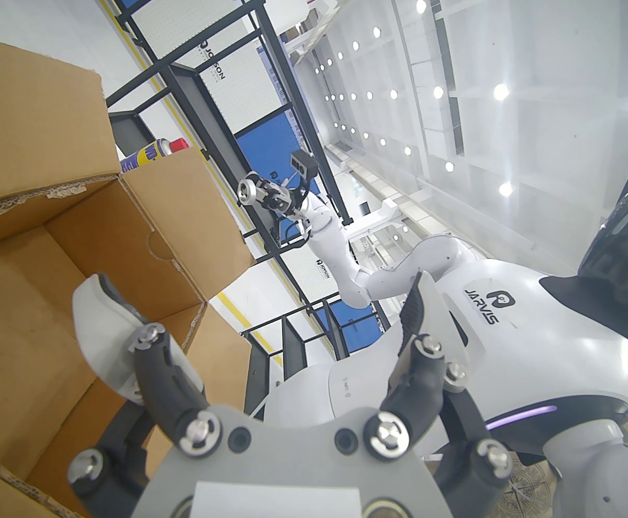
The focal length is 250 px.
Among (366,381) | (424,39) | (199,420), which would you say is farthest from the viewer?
(424,39)

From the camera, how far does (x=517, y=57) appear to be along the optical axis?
3.80 metres

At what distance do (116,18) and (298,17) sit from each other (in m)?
3.78

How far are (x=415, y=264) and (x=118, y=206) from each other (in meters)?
0.61

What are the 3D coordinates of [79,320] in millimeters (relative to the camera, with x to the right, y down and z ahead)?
(-81, 21, 77)

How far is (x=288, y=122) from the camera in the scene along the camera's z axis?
8.528 ft

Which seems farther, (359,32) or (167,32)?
(359,32)

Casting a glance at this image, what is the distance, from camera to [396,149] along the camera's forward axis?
692.0cm

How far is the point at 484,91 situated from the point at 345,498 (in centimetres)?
612.3

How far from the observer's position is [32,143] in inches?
7.06

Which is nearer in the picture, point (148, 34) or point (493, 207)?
point (148, 34)

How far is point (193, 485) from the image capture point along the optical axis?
0.05 metres

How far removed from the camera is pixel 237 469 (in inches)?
2.07

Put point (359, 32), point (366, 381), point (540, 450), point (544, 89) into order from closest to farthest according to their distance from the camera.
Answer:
point (540, 450)
point (366, 381)
point (544, 89)
point (359, 32)

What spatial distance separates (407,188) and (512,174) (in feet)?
8.22

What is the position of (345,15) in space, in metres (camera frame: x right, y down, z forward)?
(0.778, -5.921, 5.911)

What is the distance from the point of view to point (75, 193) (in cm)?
26.2

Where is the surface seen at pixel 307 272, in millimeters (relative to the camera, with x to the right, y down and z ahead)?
(-94, 188, 3554)

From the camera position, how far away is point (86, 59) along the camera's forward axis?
1386 mm

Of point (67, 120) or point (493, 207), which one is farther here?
point (493, 207)

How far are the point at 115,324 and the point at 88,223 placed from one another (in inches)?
14.64

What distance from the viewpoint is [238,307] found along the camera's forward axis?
2.11 metres

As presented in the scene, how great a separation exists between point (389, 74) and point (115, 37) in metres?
5.75
